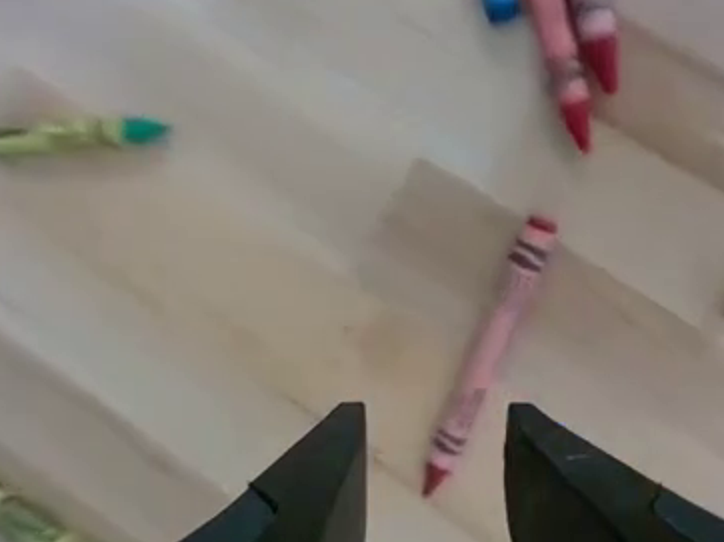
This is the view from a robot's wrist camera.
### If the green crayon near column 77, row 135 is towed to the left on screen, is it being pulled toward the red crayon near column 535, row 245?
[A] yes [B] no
B

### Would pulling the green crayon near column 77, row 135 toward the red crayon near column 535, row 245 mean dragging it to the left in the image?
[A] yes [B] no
B

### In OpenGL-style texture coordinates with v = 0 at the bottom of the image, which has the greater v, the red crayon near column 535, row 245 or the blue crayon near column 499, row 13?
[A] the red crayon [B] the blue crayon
B

